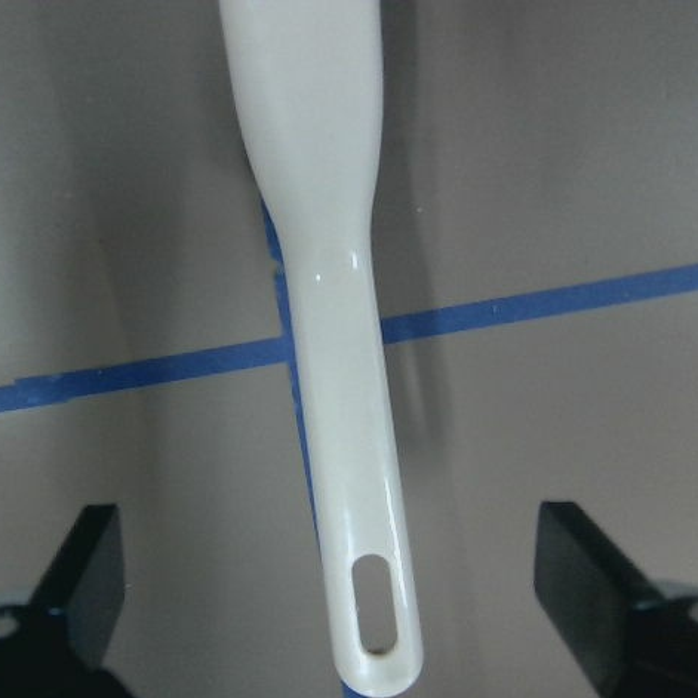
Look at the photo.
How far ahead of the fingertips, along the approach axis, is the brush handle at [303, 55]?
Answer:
3.2 cm
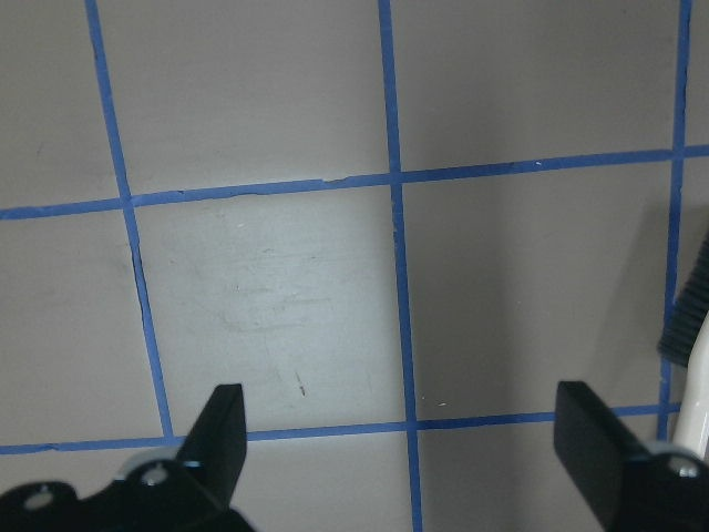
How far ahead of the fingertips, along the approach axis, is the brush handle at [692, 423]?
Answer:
24.8 cm
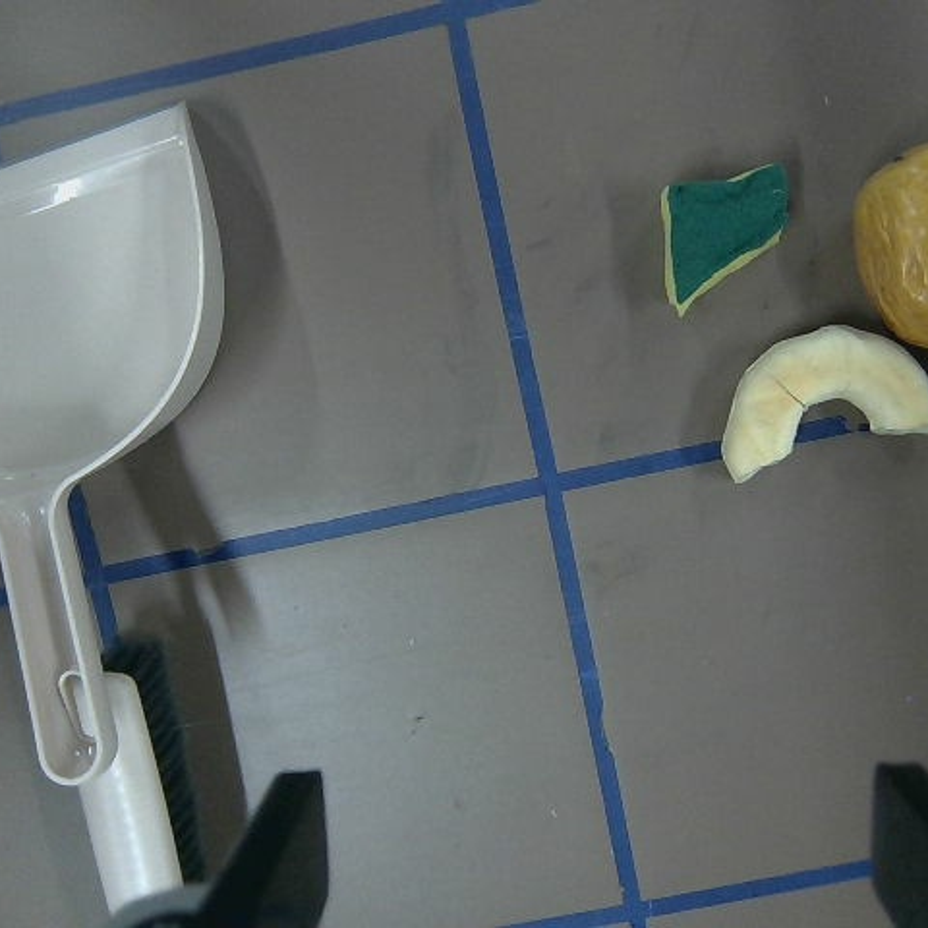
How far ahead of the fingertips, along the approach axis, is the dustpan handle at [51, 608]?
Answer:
23.3 cm
